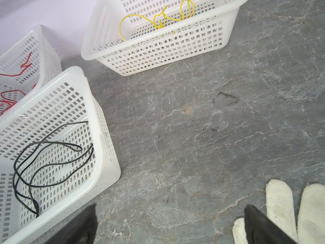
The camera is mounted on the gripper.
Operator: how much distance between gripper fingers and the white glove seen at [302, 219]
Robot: 20.0cm
